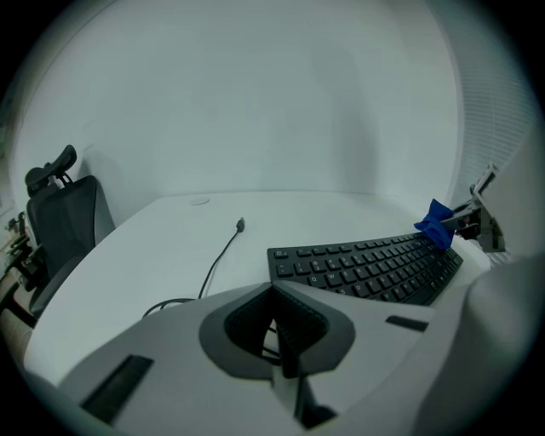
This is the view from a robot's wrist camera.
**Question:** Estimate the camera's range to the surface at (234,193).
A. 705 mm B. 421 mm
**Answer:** B

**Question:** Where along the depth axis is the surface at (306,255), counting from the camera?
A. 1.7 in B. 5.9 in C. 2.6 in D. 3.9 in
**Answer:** B

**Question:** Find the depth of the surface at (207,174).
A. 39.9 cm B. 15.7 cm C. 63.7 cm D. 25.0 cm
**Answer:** A

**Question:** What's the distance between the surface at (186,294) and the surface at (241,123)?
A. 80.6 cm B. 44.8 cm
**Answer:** B

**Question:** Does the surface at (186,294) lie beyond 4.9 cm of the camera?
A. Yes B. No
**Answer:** A

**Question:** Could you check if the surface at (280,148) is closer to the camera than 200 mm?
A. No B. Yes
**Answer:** A

